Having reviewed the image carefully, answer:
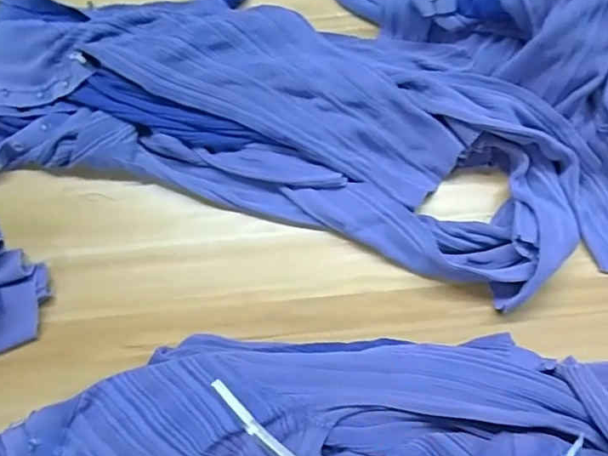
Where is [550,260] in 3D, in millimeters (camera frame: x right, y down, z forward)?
(250, 33, 491)

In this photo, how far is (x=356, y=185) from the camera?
55.5 centimetres

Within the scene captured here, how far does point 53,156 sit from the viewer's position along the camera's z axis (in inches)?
23.54

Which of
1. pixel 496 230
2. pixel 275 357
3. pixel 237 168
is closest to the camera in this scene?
pixel 275 357

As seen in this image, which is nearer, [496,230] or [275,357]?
[275,357]

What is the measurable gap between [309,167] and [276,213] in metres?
0.065

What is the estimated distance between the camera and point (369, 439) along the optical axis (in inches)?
16.56

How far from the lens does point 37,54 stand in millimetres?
626

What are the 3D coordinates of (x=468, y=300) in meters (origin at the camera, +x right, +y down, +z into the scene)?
(0.177, 0.078, 0.523)

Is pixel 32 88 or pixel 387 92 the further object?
pixel 32 88

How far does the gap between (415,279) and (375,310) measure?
5.5 cm

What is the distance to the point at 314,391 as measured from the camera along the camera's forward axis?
1.437ft

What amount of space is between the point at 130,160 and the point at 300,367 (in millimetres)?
303

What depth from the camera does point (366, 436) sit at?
16.58 inches

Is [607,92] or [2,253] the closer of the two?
[607,92]

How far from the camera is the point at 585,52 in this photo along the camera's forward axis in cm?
47.1

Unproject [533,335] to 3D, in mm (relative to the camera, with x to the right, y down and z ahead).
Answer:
(267, 125, 562)

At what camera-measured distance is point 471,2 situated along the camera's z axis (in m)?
0.540

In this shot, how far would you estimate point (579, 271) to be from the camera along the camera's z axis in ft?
1.707

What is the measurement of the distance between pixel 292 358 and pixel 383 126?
0.271 meters

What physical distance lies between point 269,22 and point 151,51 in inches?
5.32

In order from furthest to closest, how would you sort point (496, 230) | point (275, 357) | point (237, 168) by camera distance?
point (237, 168), point (496, 230), point (275, 357)

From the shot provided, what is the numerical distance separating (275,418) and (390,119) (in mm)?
333
